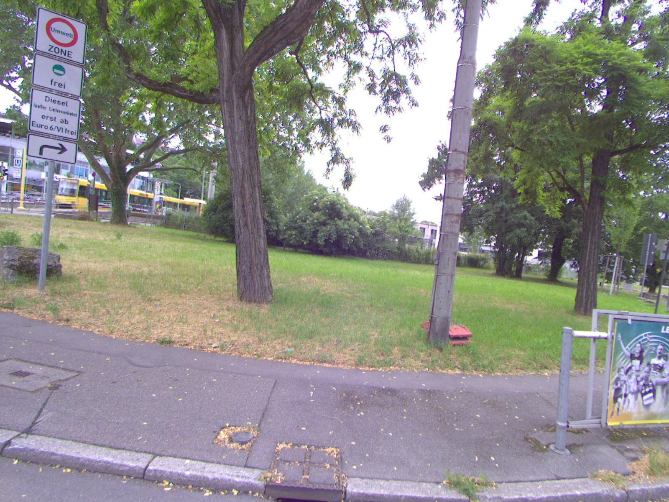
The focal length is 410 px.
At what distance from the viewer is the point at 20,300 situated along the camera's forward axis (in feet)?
19.0

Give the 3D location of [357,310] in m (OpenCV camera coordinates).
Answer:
(0.43, 1.06, 7.64)

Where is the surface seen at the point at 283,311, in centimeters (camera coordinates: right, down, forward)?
(-84, 97, 684)

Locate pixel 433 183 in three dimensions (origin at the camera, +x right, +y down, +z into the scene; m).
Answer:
(6.40, -4.19, 26.39)

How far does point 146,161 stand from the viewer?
2655 cm

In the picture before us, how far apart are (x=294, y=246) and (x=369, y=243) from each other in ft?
16.5

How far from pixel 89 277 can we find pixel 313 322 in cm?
464

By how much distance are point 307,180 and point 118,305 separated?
5112cm

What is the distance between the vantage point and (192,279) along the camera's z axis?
8.99 m

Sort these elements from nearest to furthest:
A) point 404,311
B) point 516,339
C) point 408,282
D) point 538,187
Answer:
point 516,339 → point 404,311 → point 538,187 → point 408,282

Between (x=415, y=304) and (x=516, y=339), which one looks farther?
(x=415, y=304)

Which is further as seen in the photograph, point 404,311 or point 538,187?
point 538,187

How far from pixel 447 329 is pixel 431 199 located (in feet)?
81.4

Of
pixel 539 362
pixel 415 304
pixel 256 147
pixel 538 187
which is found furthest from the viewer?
pixel 538 187

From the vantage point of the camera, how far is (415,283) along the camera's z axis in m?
13.8

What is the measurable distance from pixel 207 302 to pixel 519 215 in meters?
20.5

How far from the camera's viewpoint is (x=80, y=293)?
262 inches

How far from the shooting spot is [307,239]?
78.8 ft

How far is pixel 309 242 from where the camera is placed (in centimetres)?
2406

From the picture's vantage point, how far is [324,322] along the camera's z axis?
643 centimetres

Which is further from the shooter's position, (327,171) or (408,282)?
(408,282)

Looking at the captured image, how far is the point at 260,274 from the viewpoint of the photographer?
7171mm

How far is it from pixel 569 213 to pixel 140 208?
45.9 m
